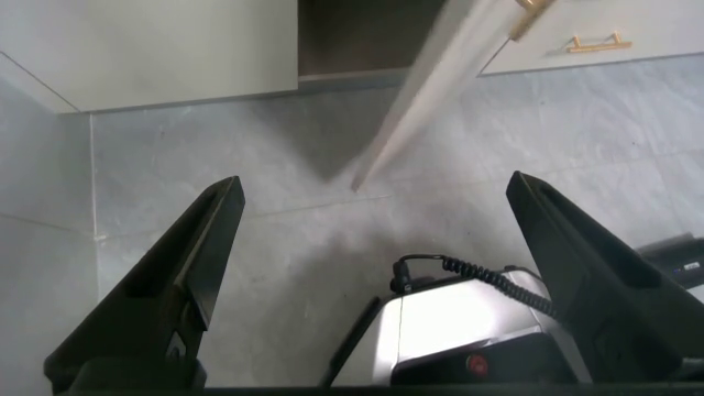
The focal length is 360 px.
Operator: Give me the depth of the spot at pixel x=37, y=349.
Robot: 51.4 cm
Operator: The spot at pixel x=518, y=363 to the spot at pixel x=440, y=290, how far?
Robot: 15.7 cm
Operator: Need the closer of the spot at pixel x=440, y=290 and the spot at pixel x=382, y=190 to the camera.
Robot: The spot at pixel x=440, y=290
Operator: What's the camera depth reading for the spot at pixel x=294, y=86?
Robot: 69.9 cm
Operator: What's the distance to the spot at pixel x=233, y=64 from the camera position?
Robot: 59.7 cm
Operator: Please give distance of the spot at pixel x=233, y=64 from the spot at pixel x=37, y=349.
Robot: 51.9 cm
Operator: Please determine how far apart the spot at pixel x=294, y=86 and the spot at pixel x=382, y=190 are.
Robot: 28.8 cm
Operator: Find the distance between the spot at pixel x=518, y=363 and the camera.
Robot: 53.7 cm
